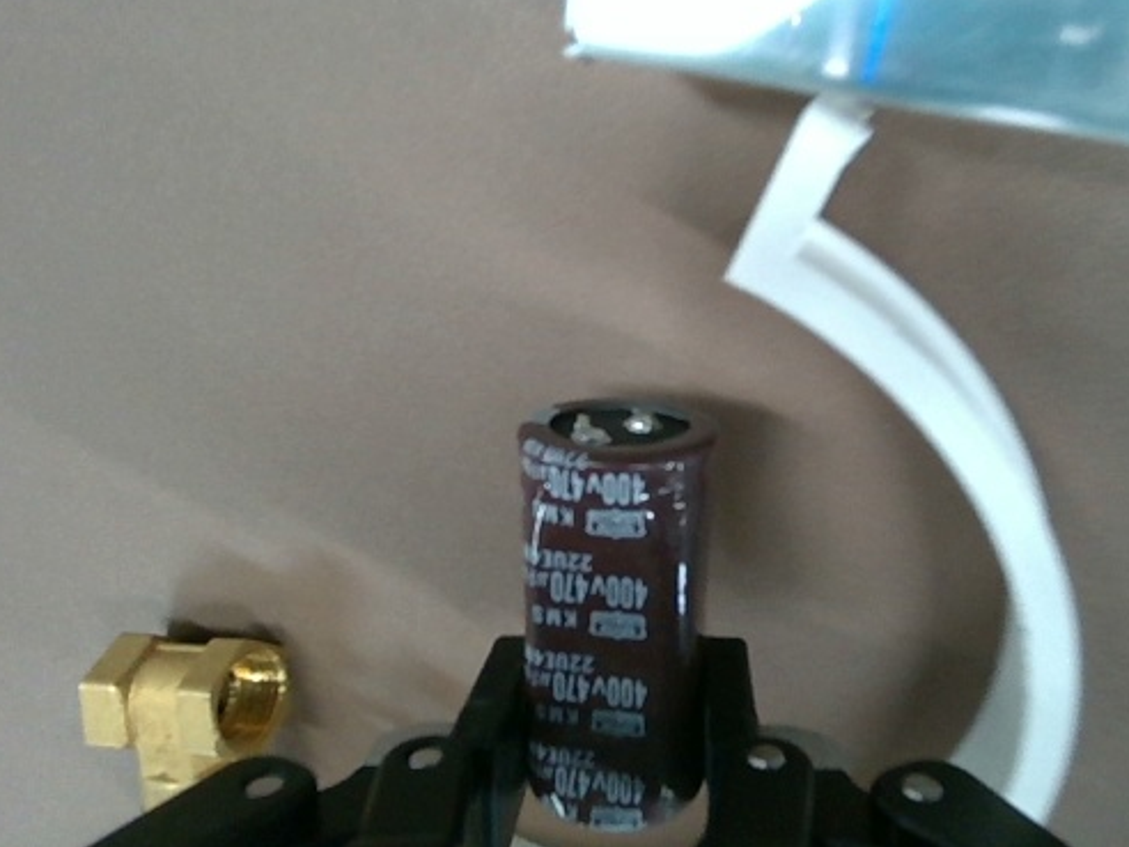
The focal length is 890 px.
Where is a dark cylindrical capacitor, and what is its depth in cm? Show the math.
Pixel: (611, 467)
Opposite edges: (617, 402), (617, 829)
Span in pixels = 829 − 402 = 427 px
Real span ≈ 6.6 cm
Distance = focal length × real span ÷ span in pixels = 890 × 6.6 ÷ 427 = 13.8 cm
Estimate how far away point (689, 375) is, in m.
0.153
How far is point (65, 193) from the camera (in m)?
0.168
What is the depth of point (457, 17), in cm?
14.0
